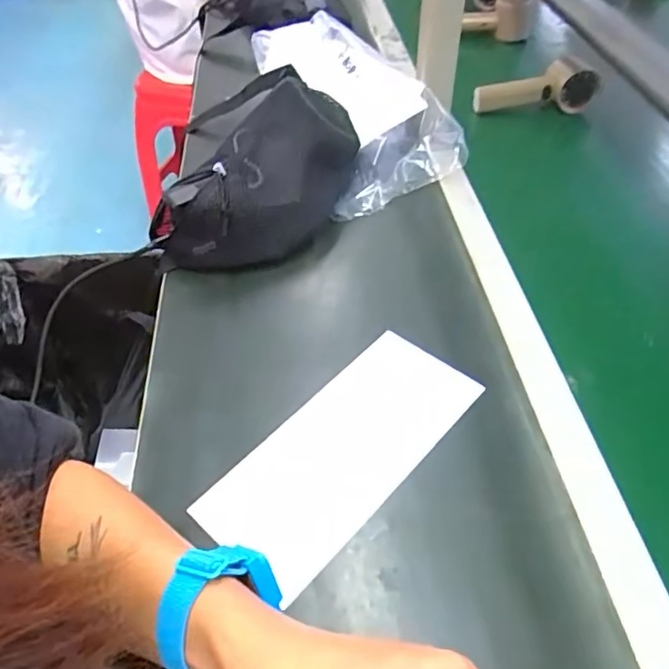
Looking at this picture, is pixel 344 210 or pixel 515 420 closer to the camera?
pixel 515 420

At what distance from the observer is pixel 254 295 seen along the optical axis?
545 millimetres

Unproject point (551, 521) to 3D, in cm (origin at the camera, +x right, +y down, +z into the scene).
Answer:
(14.2, 12.3, 37.1)

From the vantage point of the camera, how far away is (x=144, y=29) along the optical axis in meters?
1.401

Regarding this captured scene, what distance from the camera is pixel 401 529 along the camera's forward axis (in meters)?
0.382

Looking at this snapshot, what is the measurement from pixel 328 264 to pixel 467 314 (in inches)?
6.06

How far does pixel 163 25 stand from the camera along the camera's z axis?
138.0cm

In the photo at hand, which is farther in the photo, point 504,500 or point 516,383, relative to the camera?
point 516,383

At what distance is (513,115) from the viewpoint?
76.7 centimetres

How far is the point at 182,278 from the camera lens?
55.3 cm

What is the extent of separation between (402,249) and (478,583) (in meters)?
0.333

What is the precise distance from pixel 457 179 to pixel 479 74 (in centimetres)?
45.5

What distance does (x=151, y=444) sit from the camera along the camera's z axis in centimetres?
44.1

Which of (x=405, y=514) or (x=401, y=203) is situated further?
(x=401, y=203)

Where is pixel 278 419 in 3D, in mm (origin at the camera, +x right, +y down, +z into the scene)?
(-43, 66, 441)

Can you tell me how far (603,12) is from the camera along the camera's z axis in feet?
3.696

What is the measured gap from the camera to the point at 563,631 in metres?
0.330

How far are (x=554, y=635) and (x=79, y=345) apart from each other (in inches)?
31.61

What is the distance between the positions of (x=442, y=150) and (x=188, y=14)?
0.946 m

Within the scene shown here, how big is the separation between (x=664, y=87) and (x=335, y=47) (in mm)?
469

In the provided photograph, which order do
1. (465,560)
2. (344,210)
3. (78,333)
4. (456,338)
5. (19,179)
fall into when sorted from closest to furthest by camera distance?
(465,560), (456,338), (344,210), (78,333), (19,179)

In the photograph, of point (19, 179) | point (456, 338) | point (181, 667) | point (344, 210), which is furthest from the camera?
point (19, 179)

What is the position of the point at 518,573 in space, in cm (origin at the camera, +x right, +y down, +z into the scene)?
(11.5, 15.0, 35.5)
